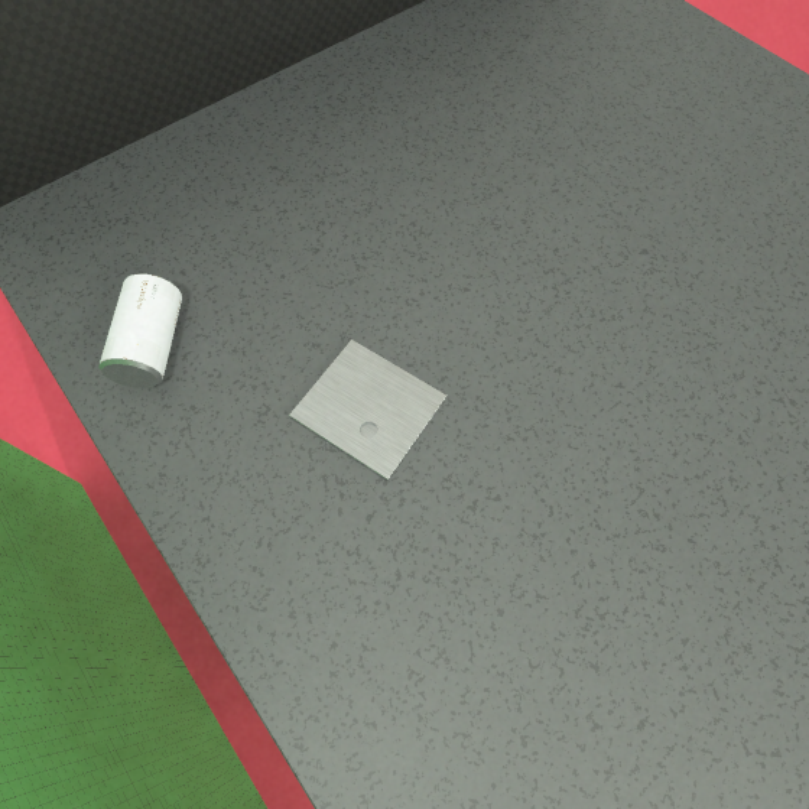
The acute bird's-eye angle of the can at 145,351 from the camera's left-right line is 88 degrees.
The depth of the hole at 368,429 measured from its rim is 0.3 in.
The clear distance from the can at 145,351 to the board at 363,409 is 5.9 in.
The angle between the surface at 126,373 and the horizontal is 90 degrees.
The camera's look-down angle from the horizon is 65 degrees.
